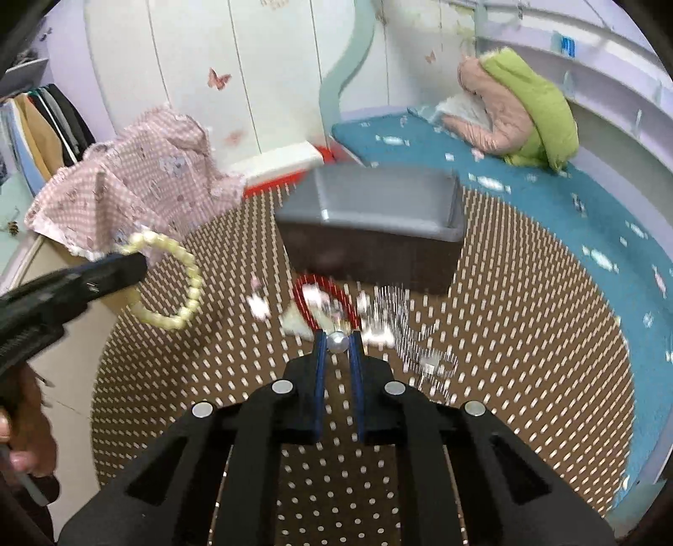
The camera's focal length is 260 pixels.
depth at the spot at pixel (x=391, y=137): 43.6 in
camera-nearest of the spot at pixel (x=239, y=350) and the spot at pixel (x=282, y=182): the spot at pixel (x=239, y=350)
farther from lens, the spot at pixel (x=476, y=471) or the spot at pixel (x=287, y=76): the spot at pixel (x=287, y=76)
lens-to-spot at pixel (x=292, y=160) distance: 44.6 in
